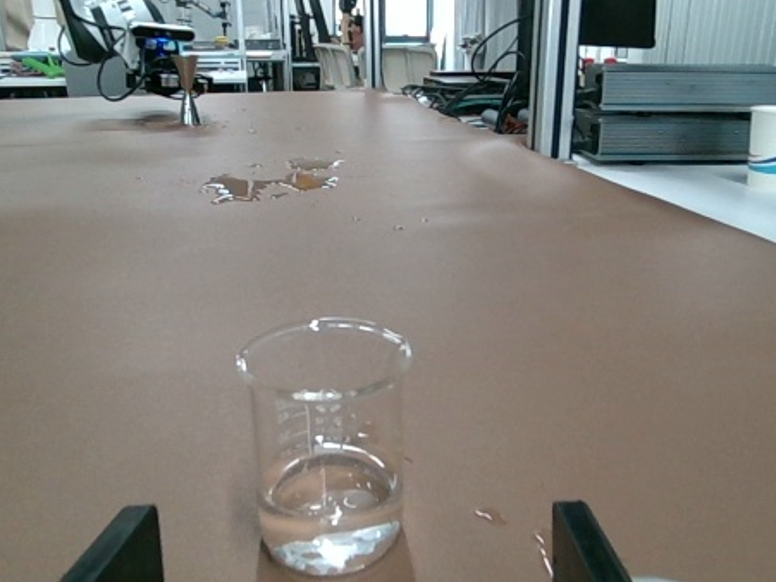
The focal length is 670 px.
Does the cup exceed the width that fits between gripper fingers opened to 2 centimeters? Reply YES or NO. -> YES
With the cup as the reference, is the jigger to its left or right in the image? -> left
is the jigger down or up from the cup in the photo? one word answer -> up
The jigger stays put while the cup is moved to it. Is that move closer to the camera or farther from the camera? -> farther
